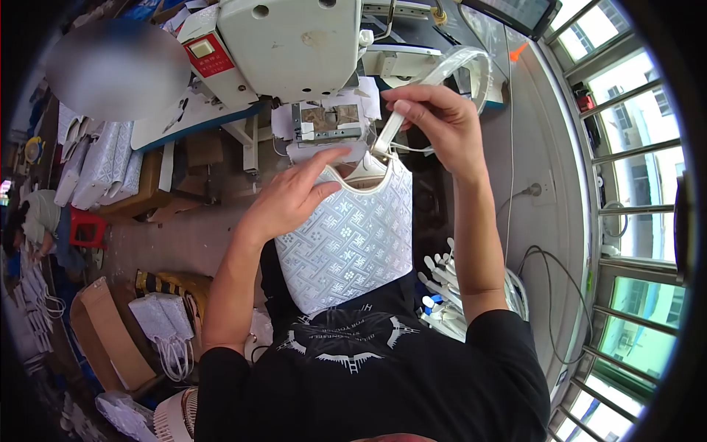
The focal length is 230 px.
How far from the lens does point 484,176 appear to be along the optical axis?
23.4cm

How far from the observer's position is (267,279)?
570 mm

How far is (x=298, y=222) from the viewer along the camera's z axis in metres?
0.30

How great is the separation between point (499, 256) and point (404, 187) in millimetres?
223

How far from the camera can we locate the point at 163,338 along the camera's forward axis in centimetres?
82.7

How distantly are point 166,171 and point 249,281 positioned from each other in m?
0.65

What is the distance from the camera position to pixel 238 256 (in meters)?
0.28

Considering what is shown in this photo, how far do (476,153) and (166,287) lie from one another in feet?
4.35

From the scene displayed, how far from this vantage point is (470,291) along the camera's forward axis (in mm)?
328

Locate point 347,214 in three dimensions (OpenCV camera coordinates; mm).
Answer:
(5, -22, 359)

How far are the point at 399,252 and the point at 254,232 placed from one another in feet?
1.00

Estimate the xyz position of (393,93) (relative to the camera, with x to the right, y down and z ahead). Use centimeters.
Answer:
(5.0, -13.7, 20.0)

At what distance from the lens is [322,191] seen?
0.30 meters

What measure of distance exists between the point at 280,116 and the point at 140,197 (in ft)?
2.11

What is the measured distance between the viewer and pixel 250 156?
39.63 inches

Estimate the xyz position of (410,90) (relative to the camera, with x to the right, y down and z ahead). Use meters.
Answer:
(0.067, -0.139, 0.195)

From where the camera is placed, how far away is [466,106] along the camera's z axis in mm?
189
